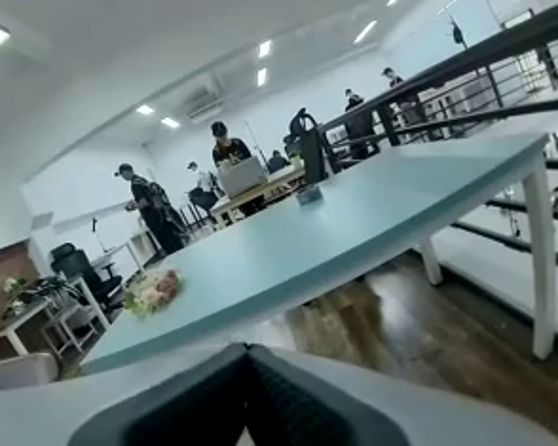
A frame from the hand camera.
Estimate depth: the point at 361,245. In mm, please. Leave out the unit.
528
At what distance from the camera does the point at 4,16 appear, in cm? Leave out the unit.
163.5
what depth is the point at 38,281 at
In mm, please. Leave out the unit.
2336
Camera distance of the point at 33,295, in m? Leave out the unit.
2.092
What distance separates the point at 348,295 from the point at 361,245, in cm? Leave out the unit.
126.8
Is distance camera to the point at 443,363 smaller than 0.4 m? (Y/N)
N
